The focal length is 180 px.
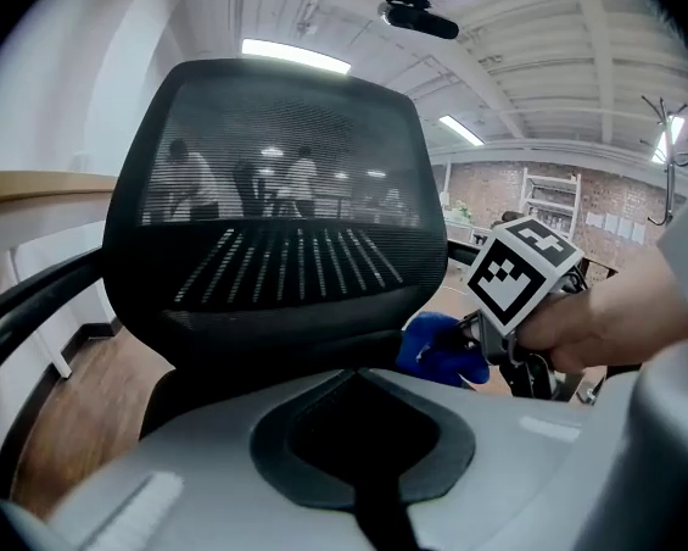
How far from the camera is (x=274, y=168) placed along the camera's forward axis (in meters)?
0.22

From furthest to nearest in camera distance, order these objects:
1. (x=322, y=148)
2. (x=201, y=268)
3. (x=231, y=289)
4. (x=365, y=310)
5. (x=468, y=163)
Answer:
(x=468, y=163) → (x=365, y=310) → (x=322, y=148) → (x=231, y=289) → (x=201, y=268)

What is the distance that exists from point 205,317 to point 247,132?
0.824 ft

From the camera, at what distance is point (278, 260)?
9.20 inches

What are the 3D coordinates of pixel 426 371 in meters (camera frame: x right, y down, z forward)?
(0.116, 0.135, 0.226)

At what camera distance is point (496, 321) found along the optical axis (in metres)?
0.12

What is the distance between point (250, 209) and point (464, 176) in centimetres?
549.7

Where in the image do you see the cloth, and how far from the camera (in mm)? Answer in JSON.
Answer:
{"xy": [417, 335], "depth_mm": 268}

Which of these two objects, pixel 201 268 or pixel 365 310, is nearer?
pixel 201 268

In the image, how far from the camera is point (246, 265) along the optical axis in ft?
0.71

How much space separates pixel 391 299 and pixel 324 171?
0.23 meters

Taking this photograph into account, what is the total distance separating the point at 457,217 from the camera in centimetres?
253.1

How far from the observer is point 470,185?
12.517 feet

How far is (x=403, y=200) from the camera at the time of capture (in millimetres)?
280

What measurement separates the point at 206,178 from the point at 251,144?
0.241ft

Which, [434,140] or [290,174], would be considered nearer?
[290,174]

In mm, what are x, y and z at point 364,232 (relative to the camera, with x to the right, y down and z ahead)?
(30, -64, 267)

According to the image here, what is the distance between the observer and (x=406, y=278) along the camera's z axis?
29.7cm
